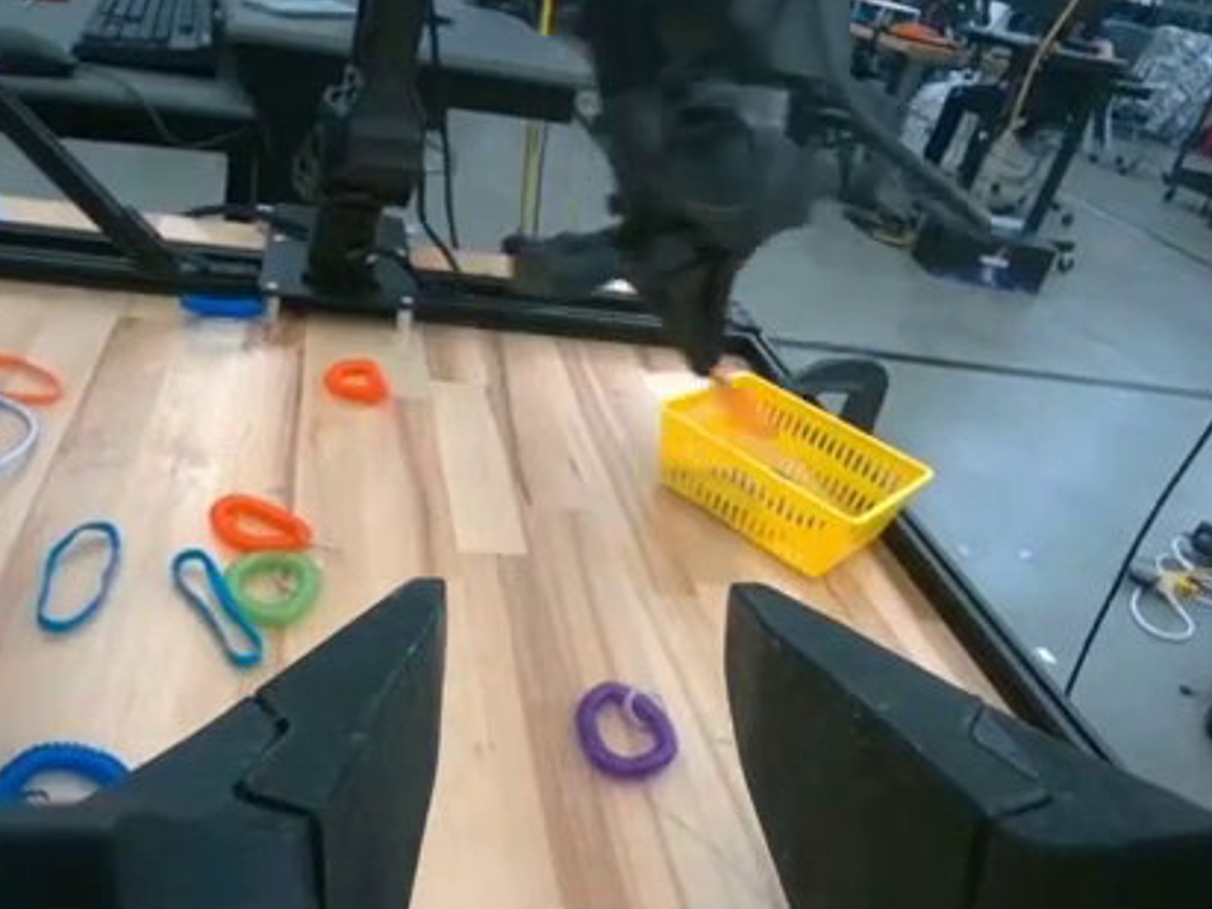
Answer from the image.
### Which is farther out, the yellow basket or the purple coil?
The yellow basket

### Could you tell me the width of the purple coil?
About 5.0 cm

